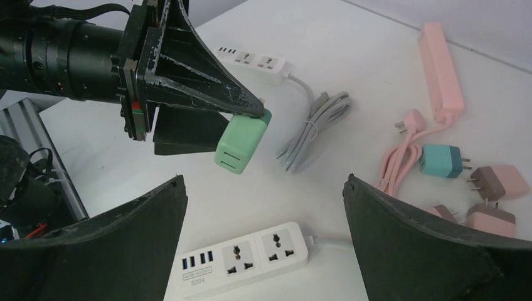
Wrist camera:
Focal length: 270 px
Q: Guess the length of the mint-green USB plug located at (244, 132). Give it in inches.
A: 1.7 in, roughly.
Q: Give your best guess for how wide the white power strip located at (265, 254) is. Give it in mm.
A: About 52 mm.
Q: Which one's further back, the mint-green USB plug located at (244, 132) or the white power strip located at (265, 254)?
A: The white power strip sits farther back.
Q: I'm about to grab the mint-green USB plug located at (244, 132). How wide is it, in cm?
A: About 2.5 cm.
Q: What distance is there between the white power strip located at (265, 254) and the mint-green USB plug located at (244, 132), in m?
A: Straight line: 0.181 m.
